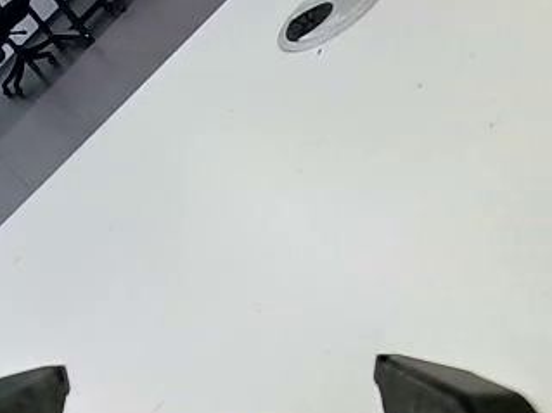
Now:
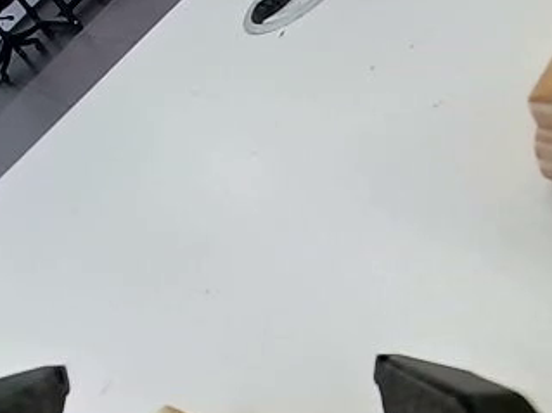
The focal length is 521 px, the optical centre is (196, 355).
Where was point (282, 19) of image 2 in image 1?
[319, 37]
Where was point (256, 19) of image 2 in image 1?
[291, 37]
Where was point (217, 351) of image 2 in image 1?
[273, 372]
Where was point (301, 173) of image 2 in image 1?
[351, 192]
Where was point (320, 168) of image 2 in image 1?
[371, 187]
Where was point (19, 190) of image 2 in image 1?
[53, 207]
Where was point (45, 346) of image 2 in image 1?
[90, 364]
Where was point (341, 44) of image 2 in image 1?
[383, 61]
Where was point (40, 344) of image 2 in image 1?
[84, 362]
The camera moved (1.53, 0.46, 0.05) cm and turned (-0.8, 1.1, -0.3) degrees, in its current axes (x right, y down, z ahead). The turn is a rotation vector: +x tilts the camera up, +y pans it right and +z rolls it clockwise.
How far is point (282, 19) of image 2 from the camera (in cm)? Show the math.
In image 1: (319, 37)
Lens distortion: small
With the camera's turn undone = (319, 37) rotated by (0.8, -1.1, 0.3) degrees = (311, 29)
Disparity in x = 311 - 282 = 29 px
Pixels from centre = 311 - 196 = 115 px
Depth = (focal length × move right - pixels from centre × move ahead) / disparity = (521 × 1.53 - 115 × 0.05) / 29 = (797.13 - 5.75) / 29 = 791.38 / 29 = 27.3 cm
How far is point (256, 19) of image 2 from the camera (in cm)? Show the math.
In image 1: (291, 37)
Lens distortion: small
With the camera's turn undone = (291, 37) rotated by (0.8, -1.1, 0.3) degrees = (283, 29)
Disparity in x = 283 - 256 = 27 px
Pixels from centre = 283 - 196 = 87 px
Depth = (focal length × move right - pixels from centre × move ahead) / disparity = (521 × 1.53 - 87 × 0.05) / 27 = (797.13 - 4.35) / 27 = 792.78 / 27 = 29.4 cm
